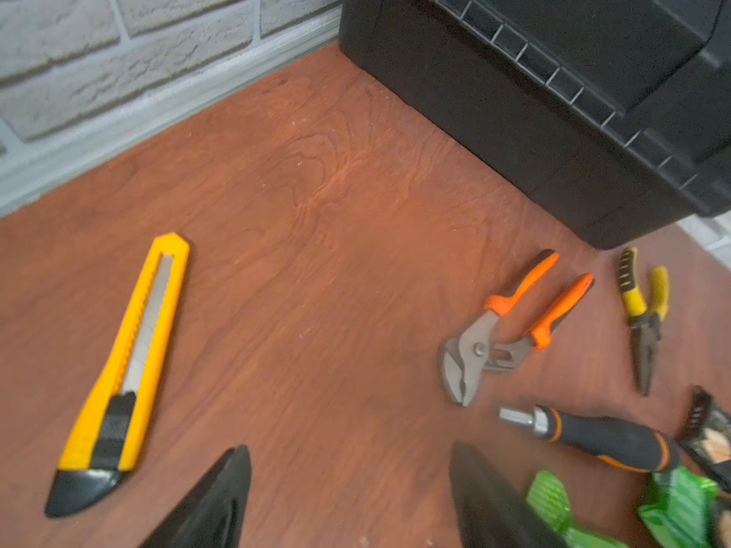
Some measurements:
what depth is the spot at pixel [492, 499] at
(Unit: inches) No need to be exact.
about 3 in
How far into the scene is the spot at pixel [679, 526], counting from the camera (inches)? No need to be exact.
about 10 in
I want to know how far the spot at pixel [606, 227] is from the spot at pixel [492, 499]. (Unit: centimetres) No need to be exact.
about 38 cm
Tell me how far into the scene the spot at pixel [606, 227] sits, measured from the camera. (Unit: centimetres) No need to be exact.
about 35 cm
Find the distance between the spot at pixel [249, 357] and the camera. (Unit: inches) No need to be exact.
about 8 in
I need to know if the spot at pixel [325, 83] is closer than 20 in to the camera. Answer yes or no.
yes
